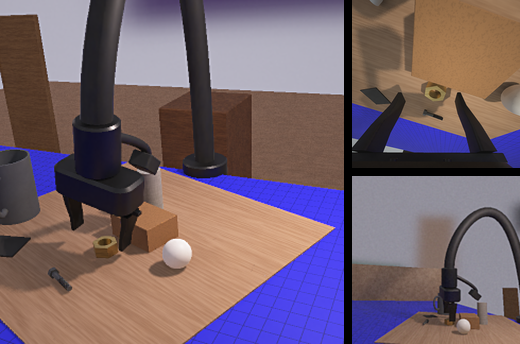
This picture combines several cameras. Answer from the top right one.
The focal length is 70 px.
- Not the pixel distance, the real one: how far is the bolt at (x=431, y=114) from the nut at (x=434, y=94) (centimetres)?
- Close to 7.3 centimetres.
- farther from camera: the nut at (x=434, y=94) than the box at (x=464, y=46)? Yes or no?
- yes
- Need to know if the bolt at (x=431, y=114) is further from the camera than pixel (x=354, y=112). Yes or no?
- no
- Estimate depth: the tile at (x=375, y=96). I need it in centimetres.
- It's 17.6 centimetres away.
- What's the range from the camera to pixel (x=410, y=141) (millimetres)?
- 430 millimetres from the camera.
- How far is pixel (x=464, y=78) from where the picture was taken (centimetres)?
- 6.7 centimetres, roughly.
